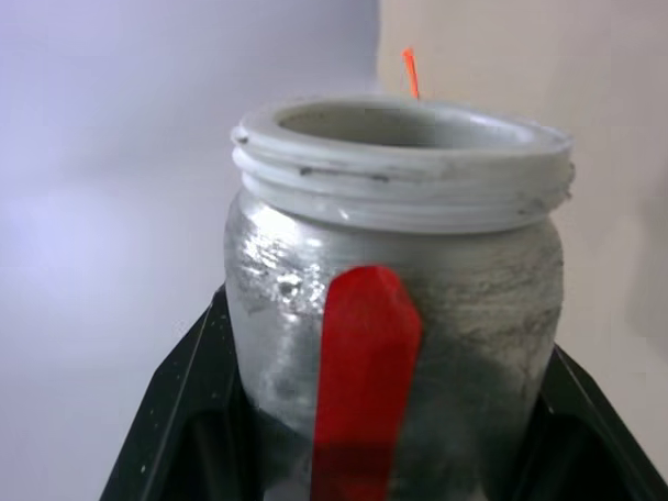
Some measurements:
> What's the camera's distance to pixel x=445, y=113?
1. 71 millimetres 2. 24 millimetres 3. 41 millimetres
1
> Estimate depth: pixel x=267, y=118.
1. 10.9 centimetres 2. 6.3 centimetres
2
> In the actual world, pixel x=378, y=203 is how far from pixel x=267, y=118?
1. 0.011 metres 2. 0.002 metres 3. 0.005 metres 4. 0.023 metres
4
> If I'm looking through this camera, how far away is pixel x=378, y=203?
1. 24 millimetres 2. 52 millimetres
2
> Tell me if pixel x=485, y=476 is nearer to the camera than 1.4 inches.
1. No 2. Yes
1
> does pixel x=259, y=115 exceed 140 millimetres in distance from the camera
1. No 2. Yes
1
